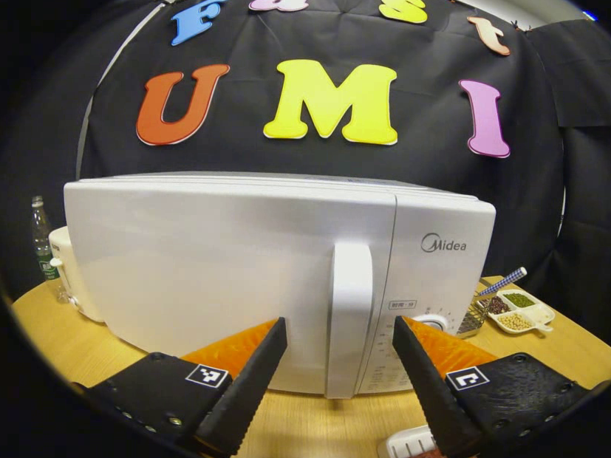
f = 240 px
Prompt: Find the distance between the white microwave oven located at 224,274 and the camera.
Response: 141 mm, roughly.

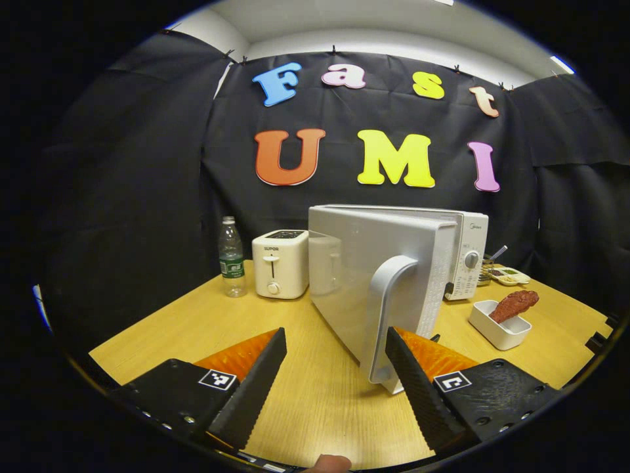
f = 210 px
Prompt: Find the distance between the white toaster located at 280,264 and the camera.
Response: 458 mm, roughly.

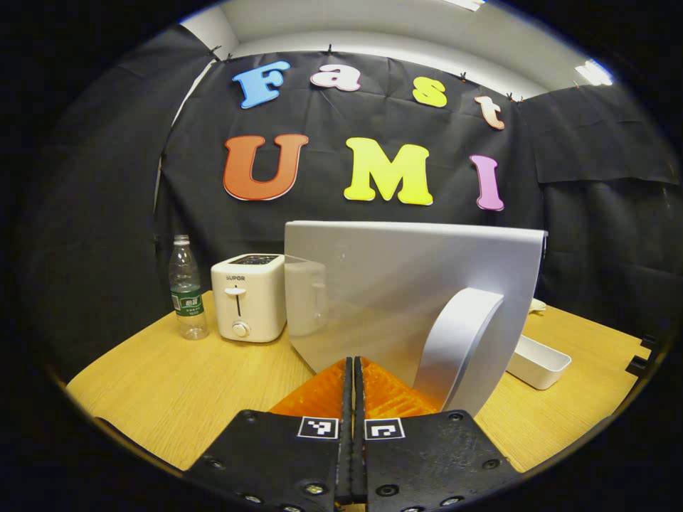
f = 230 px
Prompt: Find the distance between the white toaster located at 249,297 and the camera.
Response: 348 mm, roughly.

